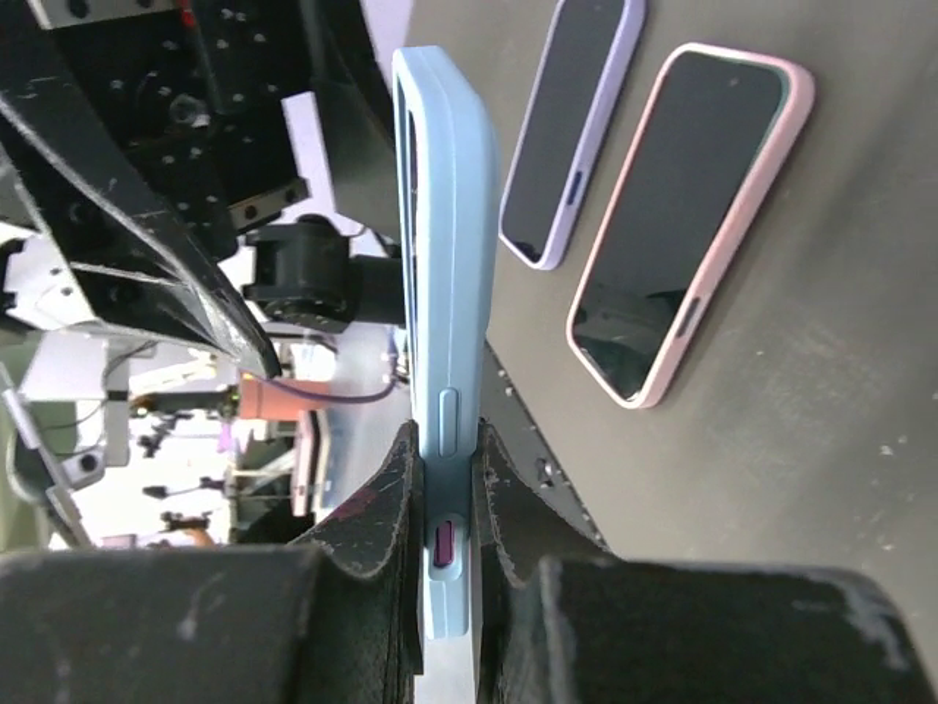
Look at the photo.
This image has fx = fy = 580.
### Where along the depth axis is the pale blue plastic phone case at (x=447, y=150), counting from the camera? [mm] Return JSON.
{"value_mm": 82}

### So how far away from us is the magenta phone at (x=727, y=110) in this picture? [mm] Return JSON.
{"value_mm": 220}

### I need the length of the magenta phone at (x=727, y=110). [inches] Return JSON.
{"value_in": 6.0}

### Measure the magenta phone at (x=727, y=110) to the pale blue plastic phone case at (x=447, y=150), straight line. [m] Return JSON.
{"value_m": 0.184}

